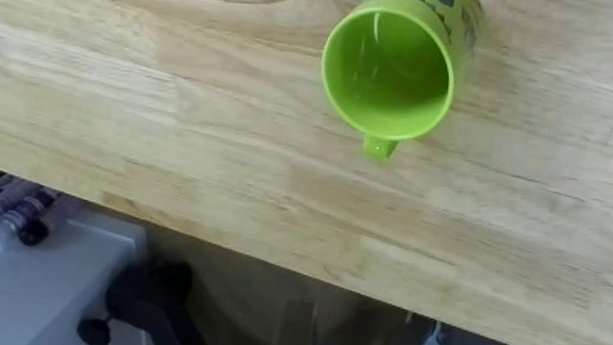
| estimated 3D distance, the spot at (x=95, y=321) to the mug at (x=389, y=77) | 1288 mm |
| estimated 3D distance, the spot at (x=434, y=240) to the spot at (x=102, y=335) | 1217 mm |
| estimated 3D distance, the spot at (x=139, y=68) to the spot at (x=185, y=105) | 49 mm |
